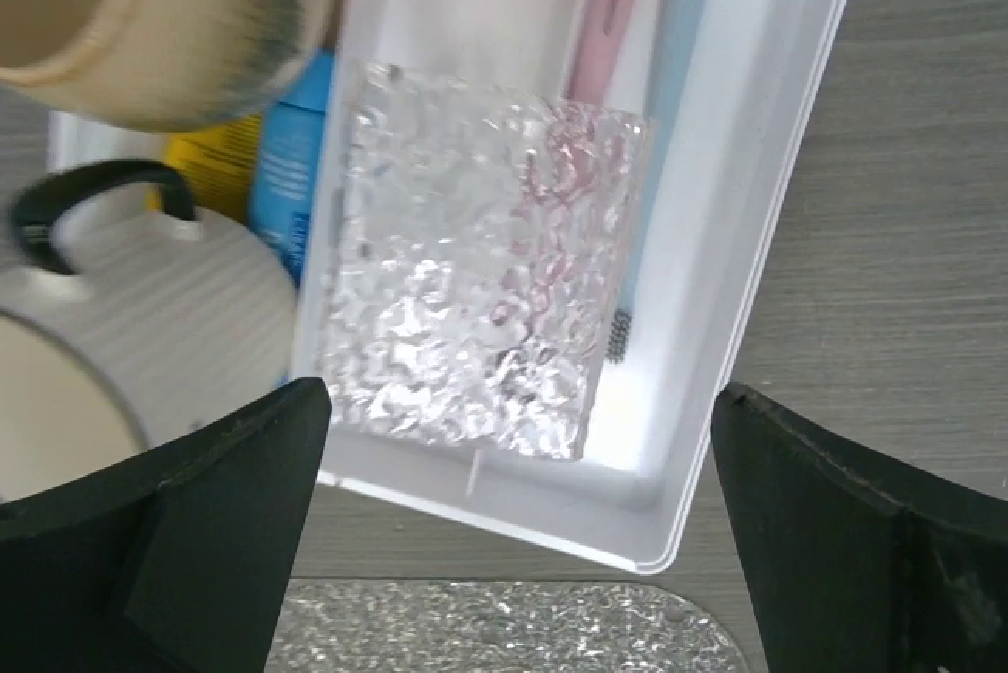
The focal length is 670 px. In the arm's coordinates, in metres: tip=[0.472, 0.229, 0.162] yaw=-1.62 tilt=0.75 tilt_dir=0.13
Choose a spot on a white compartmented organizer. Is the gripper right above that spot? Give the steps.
White compartmented organizer: at (600, 506)
Spot straight below the gripper: (570, 309)
Offset right in the image ≈ 0.014 m
Offset up in the image ≈ -0.085 m
Image right, in the arm's axes = (cos(yaw), sin(yaw)) = (cos(-1.62), sin(-1.62)) = (-0.049, -0.999)
Image up, in the arm's axes = (-sin(yaw), cos(yaw)) = (0.999, -0.049)
Move = offset right · image right + offset up · image up = 0.014 · (-0.049, -0.999) + (-0.085) · (0.999, -0.049) = (-0.086, -0.010) m
Target = tip + move = (0.472, 0.229) + (-0.086, -0.010) = (0.386, 0.219) m
Distance to move = √((-0.086)² + (-0.010)²) = 0.087 m
Lined up (within 0.02 m)? 0.087 ≥ 0.02, so no
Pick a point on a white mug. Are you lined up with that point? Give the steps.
White mug: at (118, 341)
Spot straight below the gripper: (570, 309)
Offset right in the image ≈ -0.118 m
Offset up in the image ≈ 0.003 m
Image right, in the arm's axes = (cos(yaw), sin(yaw)) = (cos(-1.62), sin(-1.62)) = (-0.049, -0.999)
Image up, in the arm's axes = (-sin(yaw), cos(yaw)) = (0.999, -0.049)
Move = offset right · image right + offset up · image up = -0.118 · (-0.049, -0.999) + 0.003 · (0.999, -0.049) = (0.009, 0.118) m
Target = tip + move = (0.472, 0.229) + (0.009, 0.118) = (0.481, 0.347) m
Distance to move = √(0.009² + 0.118²) = 0.118 m
Lined up (within 0.02 m)? 0.118 ≥ 0.02, so no
